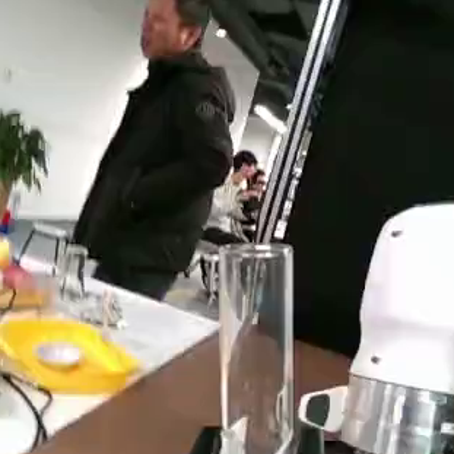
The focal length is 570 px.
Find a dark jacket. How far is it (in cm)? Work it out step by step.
Position in the image: (167, 156)
Edges: (117, 278), (208, 63)
Apparent size = √((208 − 117)² + (278 − 63)²) = 233 px
Physical size ≈ 63.0 cm
Depth = focal length × physical size ÷ apparent size = 570 × 63.0 ÷ 233 = 154.1 cm
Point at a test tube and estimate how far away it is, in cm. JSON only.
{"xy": [254, 305], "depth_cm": 14.7}
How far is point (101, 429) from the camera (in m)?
0.68
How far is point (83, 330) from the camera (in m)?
0.91
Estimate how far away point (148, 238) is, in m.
1.52
